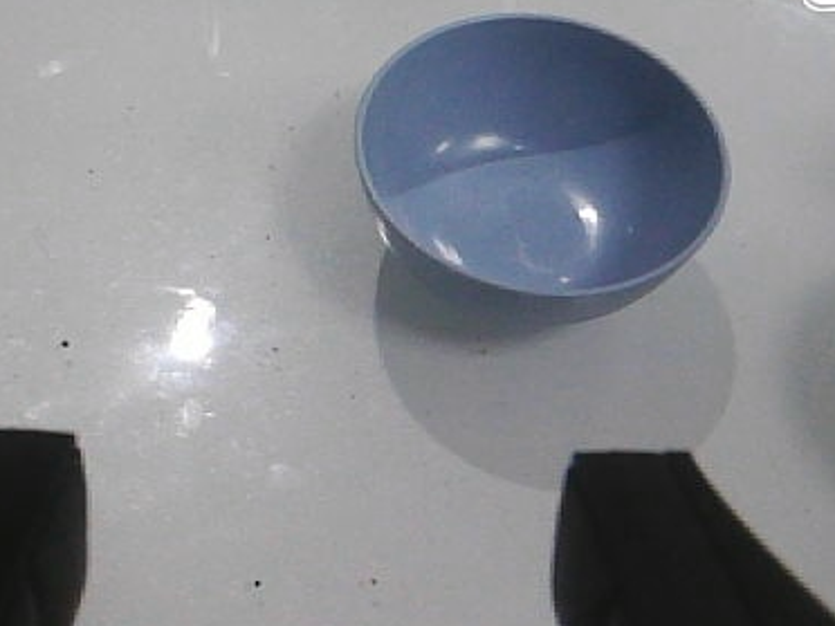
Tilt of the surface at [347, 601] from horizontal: 0°
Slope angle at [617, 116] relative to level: 66°
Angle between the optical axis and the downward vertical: 33°
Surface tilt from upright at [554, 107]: 32°
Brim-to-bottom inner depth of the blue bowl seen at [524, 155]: 55 mm
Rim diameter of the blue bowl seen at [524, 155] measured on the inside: 129 mm
